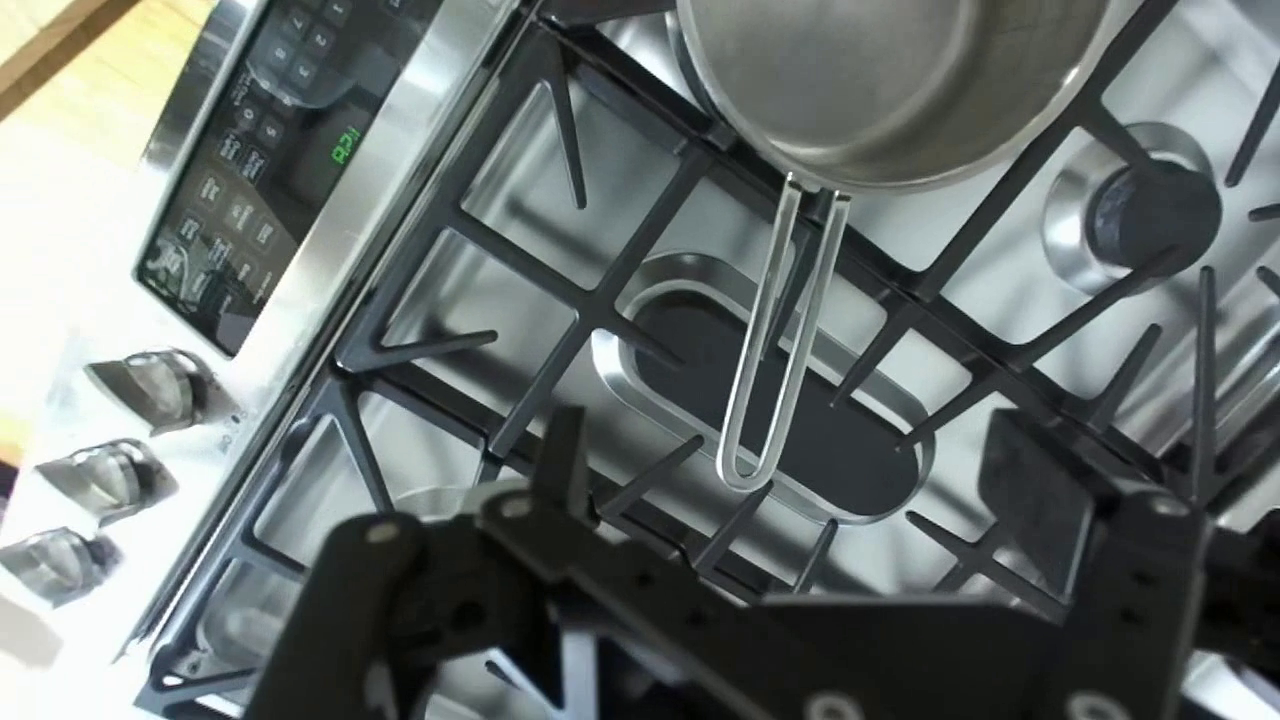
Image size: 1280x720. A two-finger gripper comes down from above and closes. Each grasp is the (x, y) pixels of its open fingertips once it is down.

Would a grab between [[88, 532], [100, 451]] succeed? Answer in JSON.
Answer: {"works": true}

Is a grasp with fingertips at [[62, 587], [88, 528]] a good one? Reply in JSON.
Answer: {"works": false, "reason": "misses"}

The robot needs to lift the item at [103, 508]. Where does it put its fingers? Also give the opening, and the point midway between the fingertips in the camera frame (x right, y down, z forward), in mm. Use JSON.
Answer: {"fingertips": [[21, 457], [149, 521]], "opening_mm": 76, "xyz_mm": [-329, 75, 433]}

